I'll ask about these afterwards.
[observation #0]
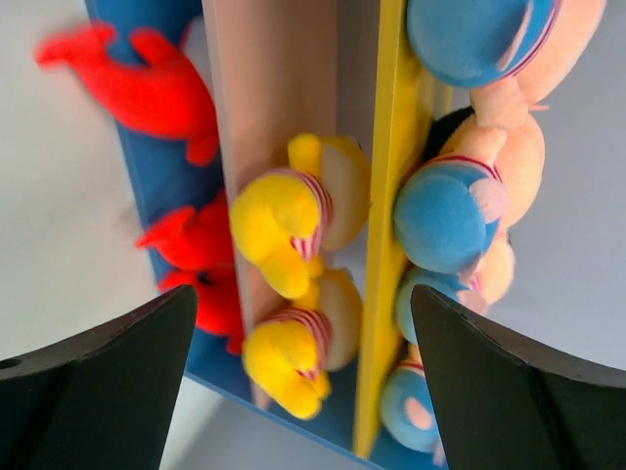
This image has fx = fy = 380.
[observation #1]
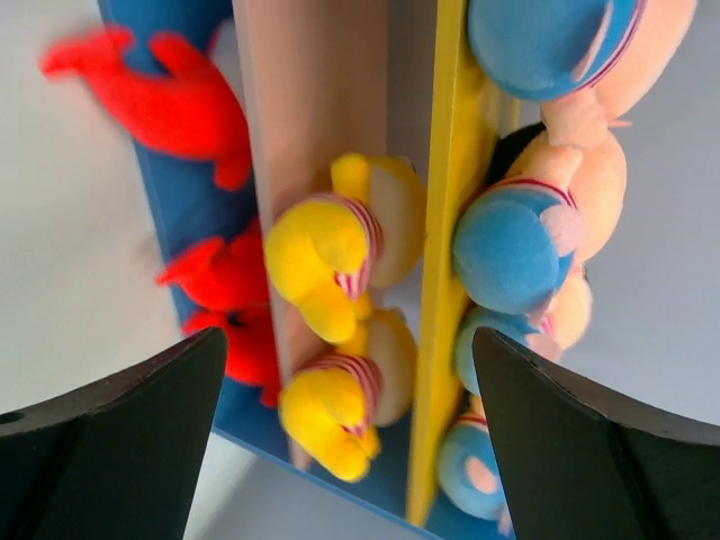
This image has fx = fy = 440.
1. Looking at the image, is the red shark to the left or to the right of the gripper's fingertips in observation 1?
Left
